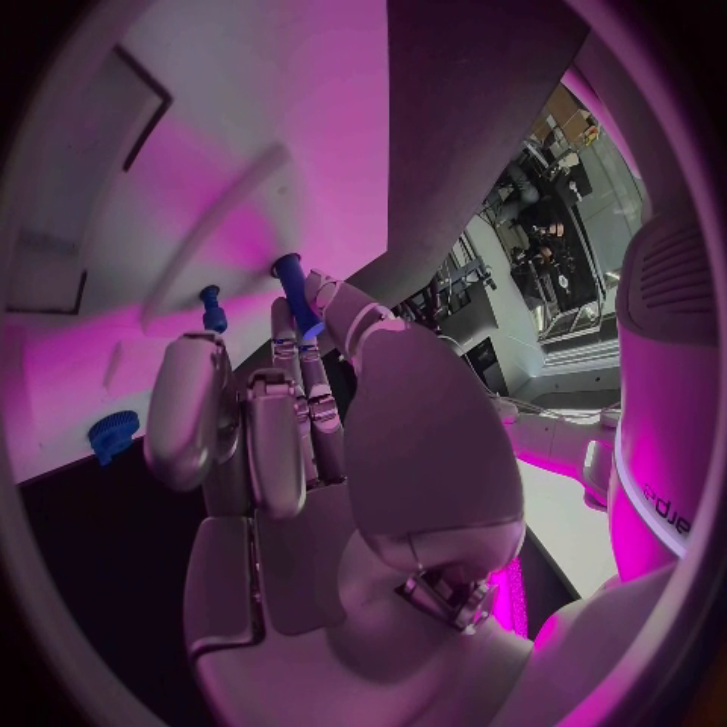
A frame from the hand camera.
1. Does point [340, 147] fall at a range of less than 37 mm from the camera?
No
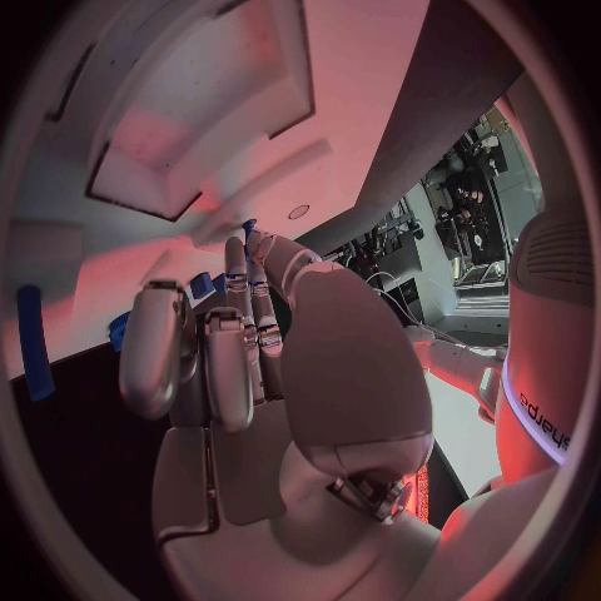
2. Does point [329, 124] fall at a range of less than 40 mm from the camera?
No
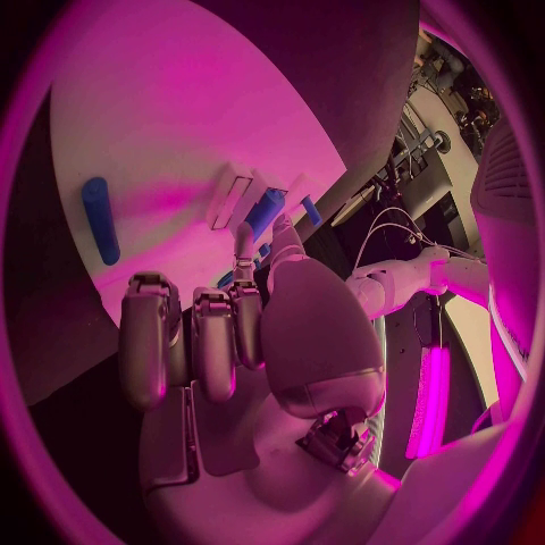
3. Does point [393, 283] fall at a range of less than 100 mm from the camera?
No
